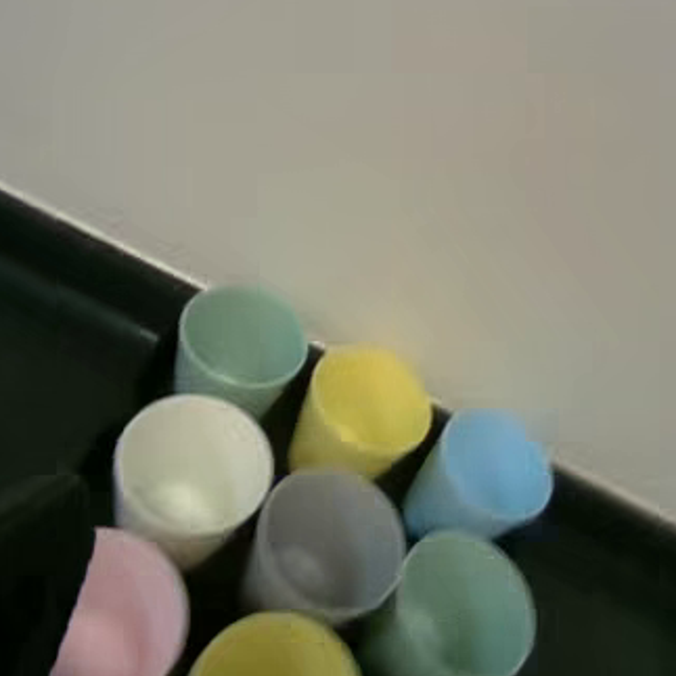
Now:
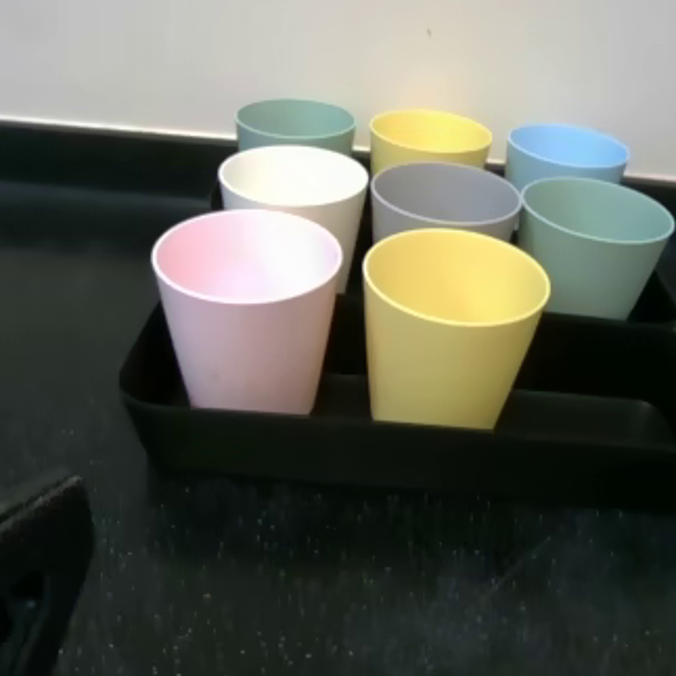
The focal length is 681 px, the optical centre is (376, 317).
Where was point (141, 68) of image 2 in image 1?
[118, 193]
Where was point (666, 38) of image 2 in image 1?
[637, 400]
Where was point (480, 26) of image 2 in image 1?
[464, 315]
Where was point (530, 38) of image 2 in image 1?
[508, 345]
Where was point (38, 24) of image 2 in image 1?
[24, 112]
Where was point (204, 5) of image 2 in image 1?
[198, 173]
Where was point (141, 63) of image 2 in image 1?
[119, 190]
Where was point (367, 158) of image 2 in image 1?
[312, 368]
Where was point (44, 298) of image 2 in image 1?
out of view
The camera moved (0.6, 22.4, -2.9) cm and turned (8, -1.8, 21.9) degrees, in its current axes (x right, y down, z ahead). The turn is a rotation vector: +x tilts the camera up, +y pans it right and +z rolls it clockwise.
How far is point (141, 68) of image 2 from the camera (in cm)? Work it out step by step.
Match in image 1: (118, 193)
Lens distortion: small
With the camera's turn undone = (118, 193) rotated by (-8, 1.8, -21.9) degrees = (134, 387)
Shift in y = 387 - 68 = 319 px
Pixels from centre = 387 - 317 = 70 px
Depth = (focal length * move down - pixels from centre * move ahead) / shift = (681 * 22.4 - 70 * (-2.9)) / 319 = (15254.4 - (-203)) / 319 = 15457.4 / 319 = 48.5 cm
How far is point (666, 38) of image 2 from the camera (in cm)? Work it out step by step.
Match in image 1: (637, 400)
Lens distortion: small
With the camera's turn undone = (637, 400) rotated by (-8, 1.8, -21.9) degrees = (697, 386)
Shift in y = 386 - 38 = 348 px
Pixels from centre = 386 - 317 = 69 px
Depth = (focal length * move down - pixels from centre * move ahead) / shift = (681 * 22.4 - 69 * (-2.9)) / 348 = (15254.4 - (-200.1)) / 348 = 15454.5 / 348 = 44.4 cm
